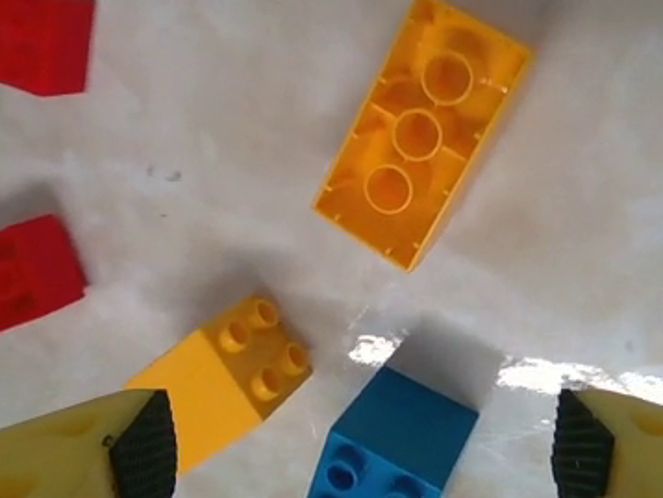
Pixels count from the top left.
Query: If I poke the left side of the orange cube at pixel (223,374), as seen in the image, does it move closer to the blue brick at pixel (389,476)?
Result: yes
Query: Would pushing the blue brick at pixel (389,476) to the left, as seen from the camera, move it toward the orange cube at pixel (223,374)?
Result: yes
